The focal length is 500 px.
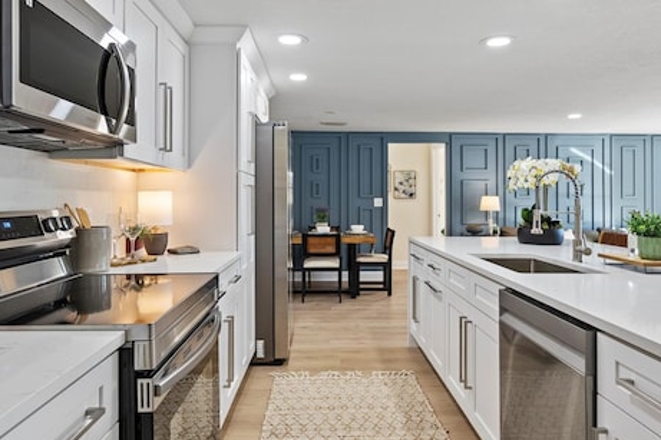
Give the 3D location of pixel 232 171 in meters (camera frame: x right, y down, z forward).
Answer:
(-0.59, -0.30, 2.99)

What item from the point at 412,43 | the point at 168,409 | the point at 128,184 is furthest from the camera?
the point at 412,43

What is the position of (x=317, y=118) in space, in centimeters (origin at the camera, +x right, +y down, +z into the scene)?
(-17, -134, 652)

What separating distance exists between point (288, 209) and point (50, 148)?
6.59 ft

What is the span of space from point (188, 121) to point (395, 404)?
6.87 ft

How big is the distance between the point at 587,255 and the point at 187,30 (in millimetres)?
2516

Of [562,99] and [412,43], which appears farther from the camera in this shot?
[562,99]

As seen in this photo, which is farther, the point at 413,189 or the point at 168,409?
the point at 413,189

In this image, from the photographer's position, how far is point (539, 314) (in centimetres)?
160

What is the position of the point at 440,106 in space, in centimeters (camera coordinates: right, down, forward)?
(127, -131, 576)

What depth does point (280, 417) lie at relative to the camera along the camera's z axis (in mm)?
2749

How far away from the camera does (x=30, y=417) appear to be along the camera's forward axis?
0.79 m

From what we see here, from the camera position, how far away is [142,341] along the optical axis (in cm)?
119

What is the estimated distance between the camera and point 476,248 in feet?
10.2

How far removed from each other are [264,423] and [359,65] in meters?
2.70

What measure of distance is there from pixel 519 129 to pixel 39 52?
7.53 metres

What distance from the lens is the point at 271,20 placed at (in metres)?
2.91

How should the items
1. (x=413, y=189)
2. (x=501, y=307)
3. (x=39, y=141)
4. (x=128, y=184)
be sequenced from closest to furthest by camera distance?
(x=39, y=141) → (x=501, y=307) → (x=128, y=184) → (x=413, y=189)

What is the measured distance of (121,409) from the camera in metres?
1.17

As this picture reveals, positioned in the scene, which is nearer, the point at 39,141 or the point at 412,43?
the point at 39,141

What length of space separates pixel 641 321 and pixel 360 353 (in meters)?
2.90

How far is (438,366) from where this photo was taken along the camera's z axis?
3136mm

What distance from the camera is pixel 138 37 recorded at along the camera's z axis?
2201 millimetres
